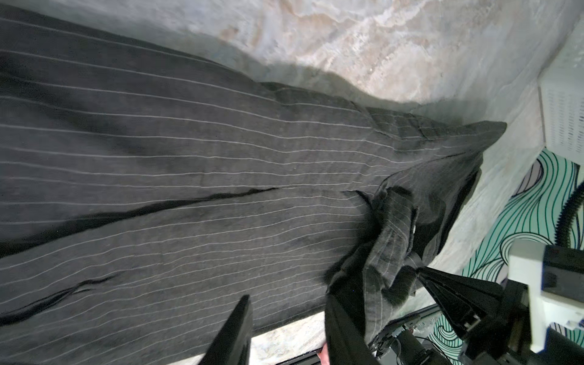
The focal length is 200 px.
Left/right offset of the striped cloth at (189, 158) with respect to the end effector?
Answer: 7.4cm to the left.
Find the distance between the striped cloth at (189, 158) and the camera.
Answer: Around 15.7cm.
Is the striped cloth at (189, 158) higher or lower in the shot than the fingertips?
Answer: Higher.
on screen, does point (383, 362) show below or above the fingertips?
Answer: Below.
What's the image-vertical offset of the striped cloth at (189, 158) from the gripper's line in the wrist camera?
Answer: 3.5cm up.
